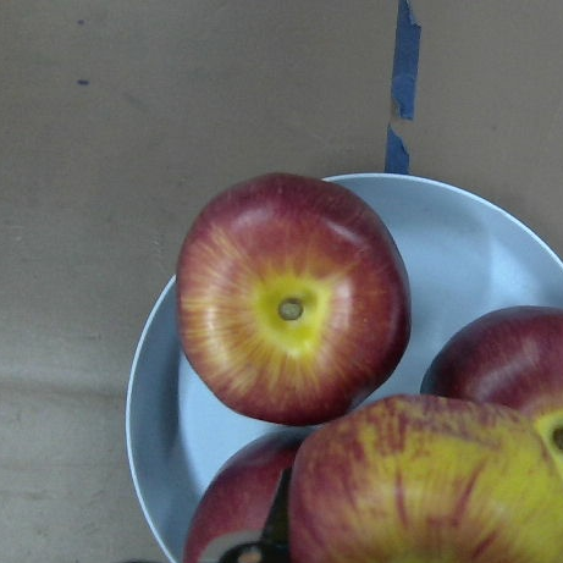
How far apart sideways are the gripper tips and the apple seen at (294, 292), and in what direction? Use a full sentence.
In the left-right direction, the apple seen at (294, 292) is displaced from the claw by 32 mm to the left.
